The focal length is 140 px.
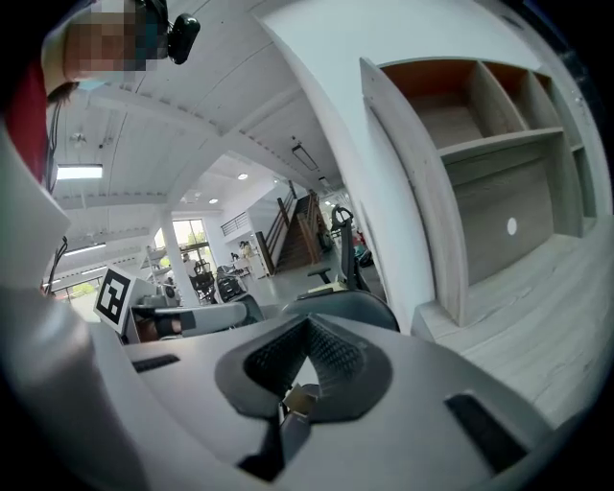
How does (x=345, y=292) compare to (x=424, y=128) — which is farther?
(x=345, y=292)

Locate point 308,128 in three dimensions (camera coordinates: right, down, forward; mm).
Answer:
(5, -2013, 2135)

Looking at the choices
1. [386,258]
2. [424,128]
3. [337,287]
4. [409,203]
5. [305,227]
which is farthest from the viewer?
[305,227]

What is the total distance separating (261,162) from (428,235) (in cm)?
284.8

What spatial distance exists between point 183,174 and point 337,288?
2974 millimetres

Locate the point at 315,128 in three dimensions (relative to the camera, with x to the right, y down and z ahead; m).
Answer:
(0.124, -2.049, 2.170)

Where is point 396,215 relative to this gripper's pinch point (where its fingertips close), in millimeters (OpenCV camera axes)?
(221, -122, 209)

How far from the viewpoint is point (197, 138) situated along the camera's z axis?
148.1 cm

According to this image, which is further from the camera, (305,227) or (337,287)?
(305,227)

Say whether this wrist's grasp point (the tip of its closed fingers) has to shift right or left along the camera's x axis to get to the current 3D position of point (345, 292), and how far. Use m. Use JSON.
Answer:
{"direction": "right", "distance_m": 0.121}

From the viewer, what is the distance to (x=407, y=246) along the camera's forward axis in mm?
318

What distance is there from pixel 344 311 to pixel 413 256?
0.242 meters

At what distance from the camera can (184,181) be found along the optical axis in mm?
2004

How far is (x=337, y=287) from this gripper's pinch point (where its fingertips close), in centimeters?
86.0

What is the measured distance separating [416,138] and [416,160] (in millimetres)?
45

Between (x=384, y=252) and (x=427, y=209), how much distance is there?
358 mm

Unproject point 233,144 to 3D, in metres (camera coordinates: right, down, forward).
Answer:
(-1.091, -1.456, 1.746)

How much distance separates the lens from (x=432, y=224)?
0.249 meters

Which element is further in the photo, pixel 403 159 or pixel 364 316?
pixel 364 316

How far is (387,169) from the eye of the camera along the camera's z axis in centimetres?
30.0

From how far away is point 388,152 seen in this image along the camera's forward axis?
0.954 ft

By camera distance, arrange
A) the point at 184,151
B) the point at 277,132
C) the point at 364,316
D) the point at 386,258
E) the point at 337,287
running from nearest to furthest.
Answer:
the point at 364,316 → the point at 386,258 → the point at 337,287 → the point at 184,151 → the point at 277,132

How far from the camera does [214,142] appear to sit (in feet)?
5.266

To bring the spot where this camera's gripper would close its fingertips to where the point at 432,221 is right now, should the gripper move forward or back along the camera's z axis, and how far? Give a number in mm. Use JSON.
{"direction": "forward", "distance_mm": 139}

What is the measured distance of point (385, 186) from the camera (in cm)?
31.3

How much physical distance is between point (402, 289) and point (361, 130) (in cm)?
46.7

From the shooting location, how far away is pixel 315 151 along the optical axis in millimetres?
2867
